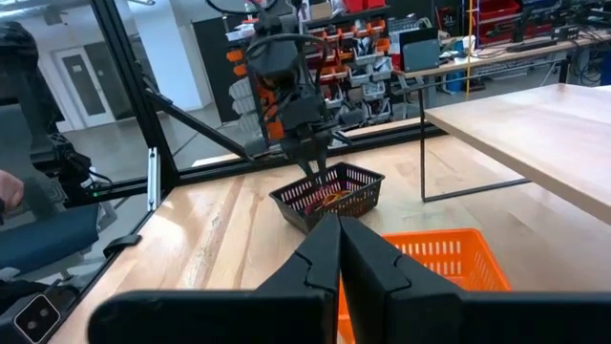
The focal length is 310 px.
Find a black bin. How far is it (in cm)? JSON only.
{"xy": [350, 178], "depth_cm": 55.1}
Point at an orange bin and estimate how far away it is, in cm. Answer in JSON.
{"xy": [451, 251], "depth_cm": 33.1}
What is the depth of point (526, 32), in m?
2.711
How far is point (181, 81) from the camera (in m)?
3.844
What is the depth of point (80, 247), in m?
1.378
